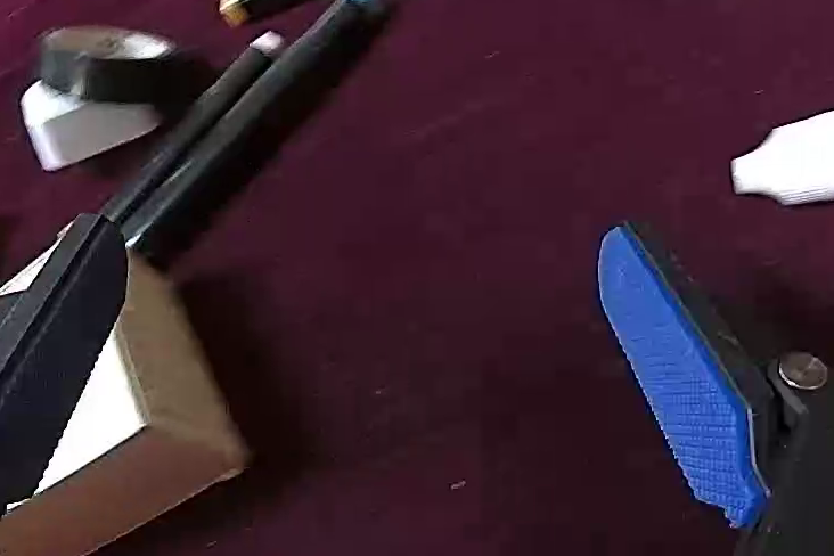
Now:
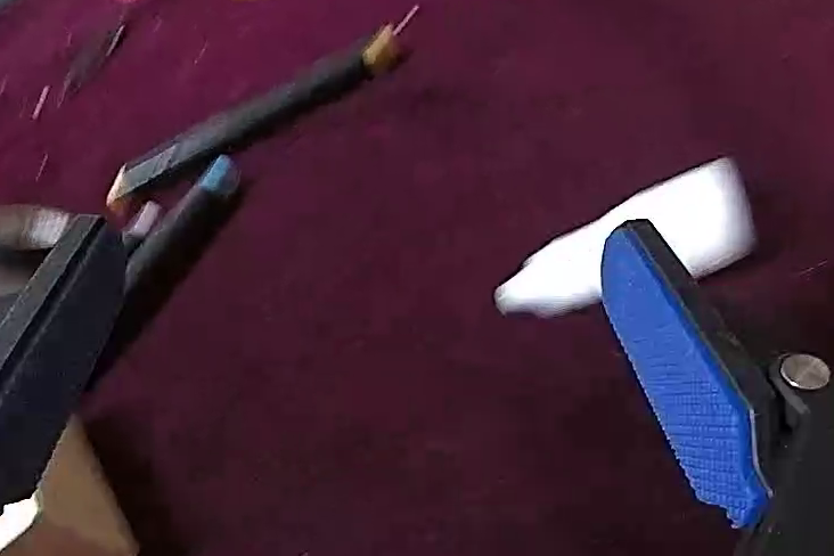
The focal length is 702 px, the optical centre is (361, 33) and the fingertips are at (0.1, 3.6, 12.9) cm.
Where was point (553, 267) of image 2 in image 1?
[798, 150]
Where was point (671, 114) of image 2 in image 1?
out of view
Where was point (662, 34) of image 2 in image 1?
out of view
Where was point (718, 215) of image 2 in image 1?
out of view
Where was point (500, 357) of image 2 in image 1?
[724, 243]
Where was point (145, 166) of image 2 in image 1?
out of view
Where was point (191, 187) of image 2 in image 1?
[322, 14]
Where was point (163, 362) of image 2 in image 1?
[290, 212]
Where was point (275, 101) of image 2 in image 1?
out of view
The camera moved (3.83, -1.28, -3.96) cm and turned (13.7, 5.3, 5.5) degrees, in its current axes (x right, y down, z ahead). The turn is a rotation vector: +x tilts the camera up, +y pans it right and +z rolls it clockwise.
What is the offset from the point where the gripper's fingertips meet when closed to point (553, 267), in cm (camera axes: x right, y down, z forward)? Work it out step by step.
Same point in image 1: (798, 150)
Lens distortion: too large to triangulate
Depth by eye ≈ 18.0 cm
Right of the camera ≈ 5.3 cm
Down from the camera ≈ 6.4 cm
Offset = (right, down, depth) - fingertips = (5.3, 6.4, 18.0) - (0.1, 3.6, 12.9) = (5.2, 2.8, 5.1) cm
Between the fingers? no
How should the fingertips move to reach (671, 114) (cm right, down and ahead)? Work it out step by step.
Same point in image 1: out of view, so can't triangulate
Depth by eye ≈ 20.9 cm
Right of the camera ≈ 10.0 cm
Down from the camera ≈ 2.6 cm
Offset = (right, down, depth) - fingertips = (10.0, 2.6, 20.9) - (0.1, 3.6, 12.9) = (9.9, -1.0, 8.0) cm
Between the fingers? no
